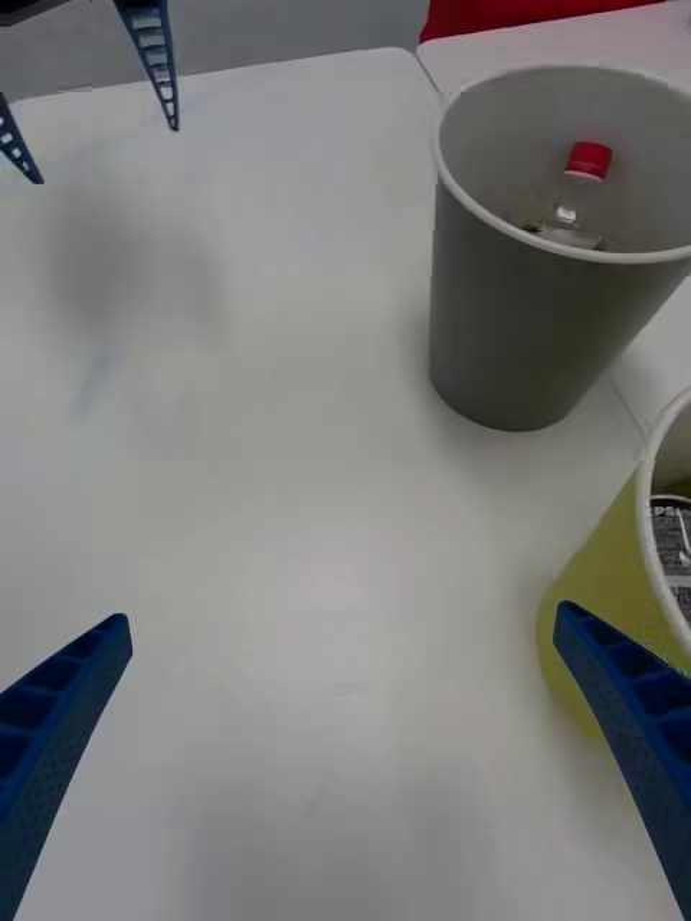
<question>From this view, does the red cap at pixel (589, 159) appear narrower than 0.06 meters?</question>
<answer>yep</answer>
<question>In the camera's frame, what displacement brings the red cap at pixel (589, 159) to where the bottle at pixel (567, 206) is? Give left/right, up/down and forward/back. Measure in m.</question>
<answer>left: 0.016 meters, down: 0.036 meters, forward: 0.003 meters</answer>
